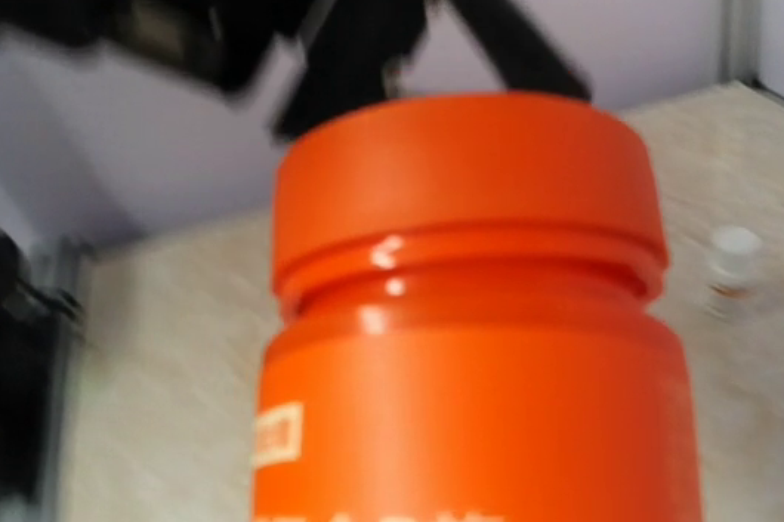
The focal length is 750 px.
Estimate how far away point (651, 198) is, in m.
0.085
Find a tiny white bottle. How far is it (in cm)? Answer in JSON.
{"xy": [734, 244], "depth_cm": 47.3}
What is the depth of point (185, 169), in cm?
69.2
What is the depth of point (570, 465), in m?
0.062
